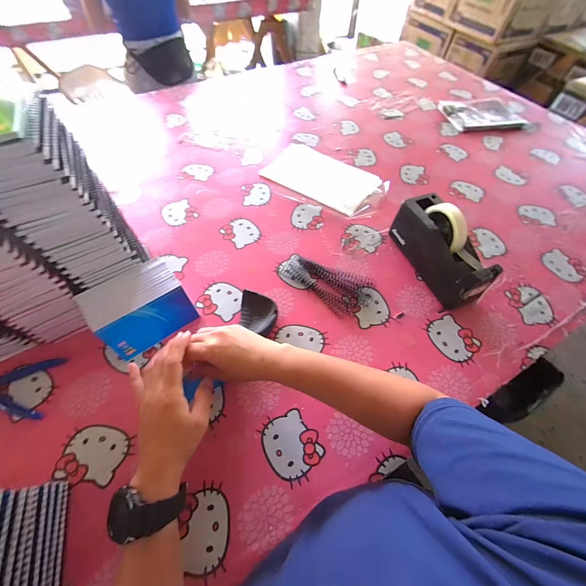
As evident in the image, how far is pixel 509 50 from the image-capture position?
170.7 cm

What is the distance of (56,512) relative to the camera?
1.062 ft

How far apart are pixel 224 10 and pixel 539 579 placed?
2242 millimetres

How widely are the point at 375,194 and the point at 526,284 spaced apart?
35.3 cm

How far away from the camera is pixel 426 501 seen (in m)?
0.235

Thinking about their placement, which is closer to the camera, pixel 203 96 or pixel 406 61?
pixel 203 96

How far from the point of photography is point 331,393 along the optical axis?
1.075 feet

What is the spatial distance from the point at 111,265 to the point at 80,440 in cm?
24.7

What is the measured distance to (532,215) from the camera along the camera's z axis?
0.631m

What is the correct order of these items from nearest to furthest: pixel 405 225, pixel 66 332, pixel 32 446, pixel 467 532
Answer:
pixel 467 532, pixel 32 446, pixel 66 332, pixel 405 225

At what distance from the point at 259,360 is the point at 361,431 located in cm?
19.7

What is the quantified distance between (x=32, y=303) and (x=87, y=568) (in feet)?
1.098

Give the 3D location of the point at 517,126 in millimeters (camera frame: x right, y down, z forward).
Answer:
(676, -502, 808)

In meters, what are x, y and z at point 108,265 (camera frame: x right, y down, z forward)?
(-0.274, -0.042, 0.401)

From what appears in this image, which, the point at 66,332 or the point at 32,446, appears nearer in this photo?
the point at 32,446

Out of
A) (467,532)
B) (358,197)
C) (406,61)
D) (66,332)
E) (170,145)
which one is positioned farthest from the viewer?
(406,61)

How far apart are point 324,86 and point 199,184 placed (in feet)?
2.131

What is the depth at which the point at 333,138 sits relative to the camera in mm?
763

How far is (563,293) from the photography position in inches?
20.06

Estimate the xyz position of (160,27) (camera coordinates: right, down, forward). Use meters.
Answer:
(-0.606, -1.215, 1.212)

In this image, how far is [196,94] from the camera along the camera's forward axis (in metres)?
0.899

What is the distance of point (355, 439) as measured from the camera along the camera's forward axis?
1.273 ft

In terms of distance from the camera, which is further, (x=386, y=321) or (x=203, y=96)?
(x=203, y=96)
